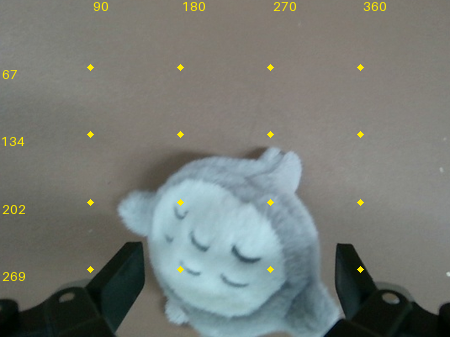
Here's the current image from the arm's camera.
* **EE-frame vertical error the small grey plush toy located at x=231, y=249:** Up by 0.018 metres.
